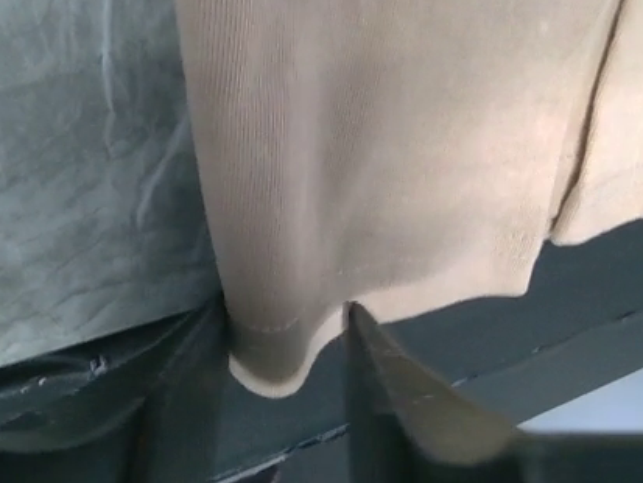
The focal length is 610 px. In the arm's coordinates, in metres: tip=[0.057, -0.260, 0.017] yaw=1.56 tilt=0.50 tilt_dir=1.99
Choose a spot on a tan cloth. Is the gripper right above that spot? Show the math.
Tan cloth: at (396, 25)
Spot straight below the gripper: (284, 313)
Gap right in the image ≈ 0.026 m
Gap up in the image ≈ 0.065 m
Image right, in the arm's axes = (cos(yaw), sin(yaw)) = (cos(1.56), sin(1.56)) = (0.011, 1.000)
Image up, in the arm's axes = (-sin(yaw), cos(yaw)) = (-1.000, 0.011)
Move = gap right × image right + gap up × image up = 0.026 × (0.011, 1.000) + 0.065 × (-1.000, 0.011) = (-0.065, 0.027) m
New position = tip + move = (0.057, -0.260) + (-0.065, 0.027) = (-0.008, -0.233) m
Distance to move = √((-0.065)² + 0.027²) = 0.070 m
Lined up (within 0.02 m)? 0.070 ≥ 0.02, so no
